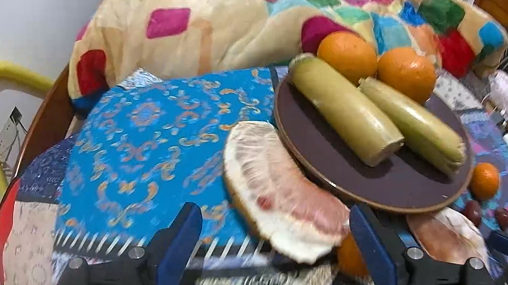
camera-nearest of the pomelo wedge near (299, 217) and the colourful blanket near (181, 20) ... pomelo wedge
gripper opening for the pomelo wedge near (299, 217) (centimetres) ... 4.6
